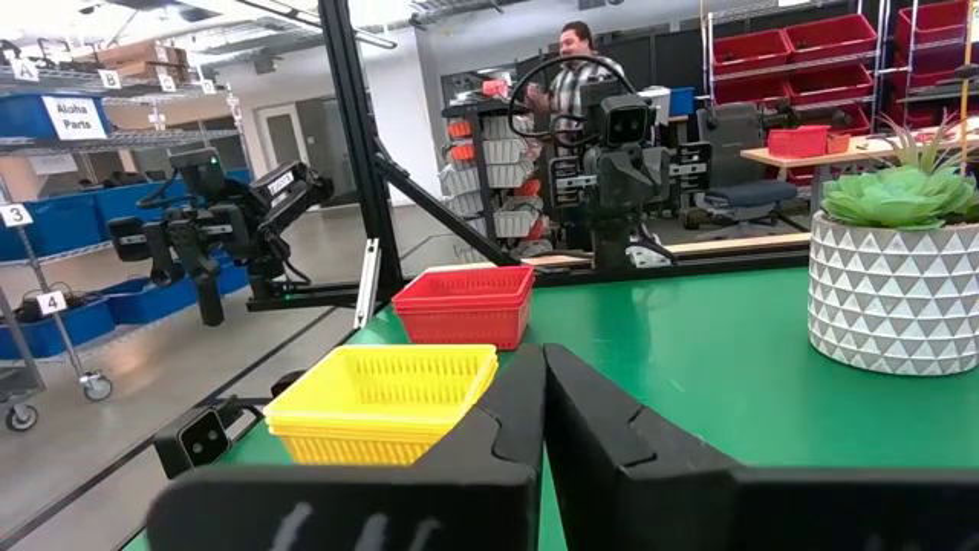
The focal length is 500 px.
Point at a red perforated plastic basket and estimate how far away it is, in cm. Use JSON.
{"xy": [797, 144], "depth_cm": 216.5}
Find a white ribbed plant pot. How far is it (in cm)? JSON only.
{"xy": [892, 277], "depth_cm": 38.0}
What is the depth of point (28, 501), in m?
1.943
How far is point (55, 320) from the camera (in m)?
2.789
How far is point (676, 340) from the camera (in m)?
0.523
